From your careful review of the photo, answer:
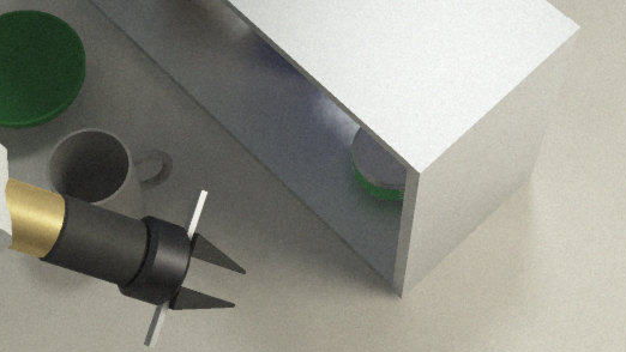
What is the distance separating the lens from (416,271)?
1.260 metres

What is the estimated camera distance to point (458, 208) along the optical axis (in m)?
1.210

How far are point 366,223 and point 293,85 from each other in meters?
0.171

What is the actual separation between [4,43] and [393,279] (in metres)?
0.485

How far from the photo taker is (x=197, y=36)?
140.7 centimetres

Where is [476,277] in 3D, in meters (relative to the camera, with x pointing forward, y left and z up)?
(1.306, -0.159, -0.098)

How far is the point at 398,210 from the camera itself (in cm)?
132.2

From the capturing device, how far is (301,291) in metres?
1.301

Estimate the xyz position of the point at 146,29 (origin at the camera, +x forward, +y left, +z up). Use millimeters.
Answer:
(1411, 176, 156)

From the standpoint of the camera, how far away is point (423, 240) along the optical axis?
1.194 meters

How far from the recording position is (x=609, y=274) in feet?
4.283

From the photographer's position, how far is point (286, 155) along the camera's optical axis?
53.07 inches
